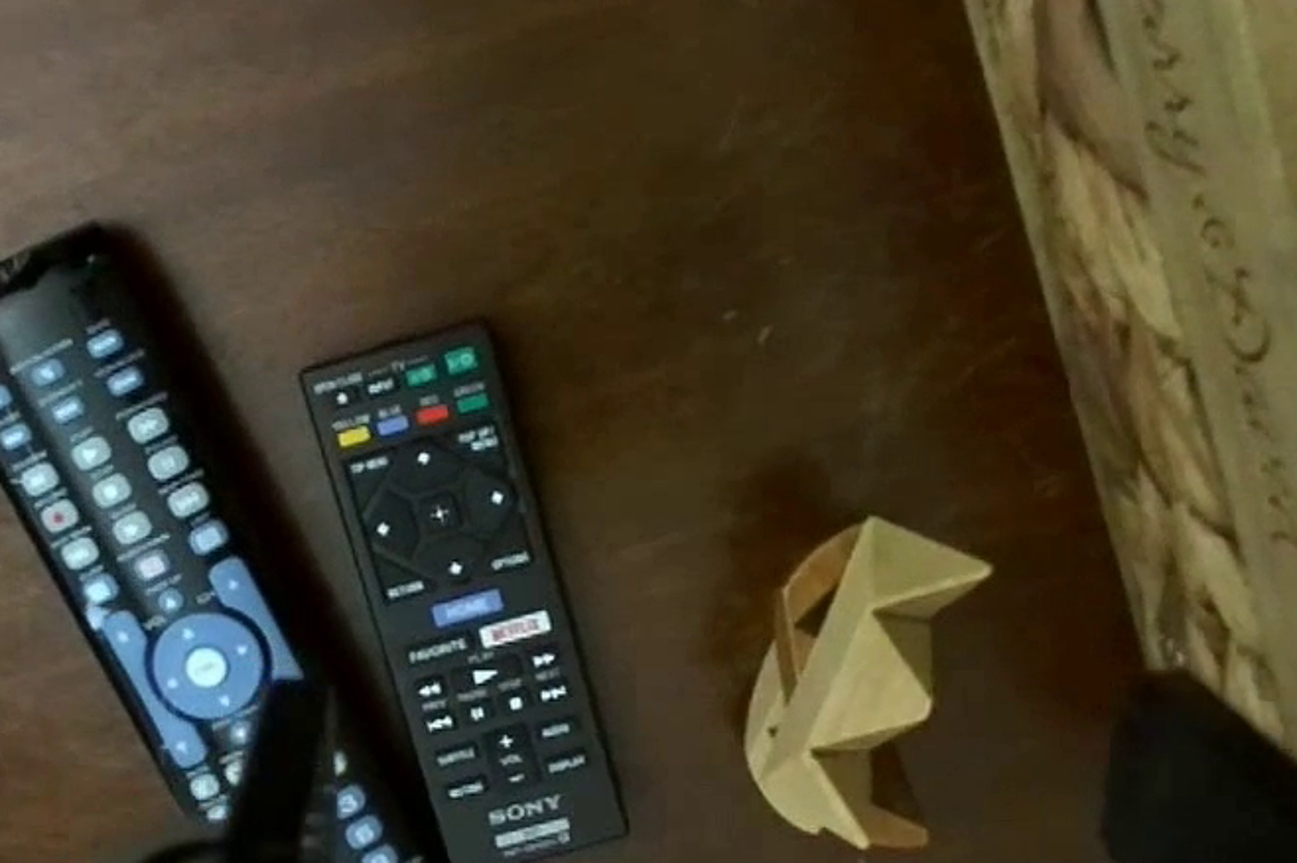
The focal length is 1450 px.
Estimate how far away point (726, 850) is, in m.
0.37
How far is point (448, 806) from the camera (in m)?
0.35
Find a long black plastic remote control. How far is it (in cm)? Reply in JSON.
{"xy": [83, 397], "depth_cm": 32.0}
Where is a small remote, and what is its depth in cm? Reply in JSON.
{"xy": [409, 402], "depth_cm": 32.7}
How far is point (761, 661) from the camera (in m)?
0.36
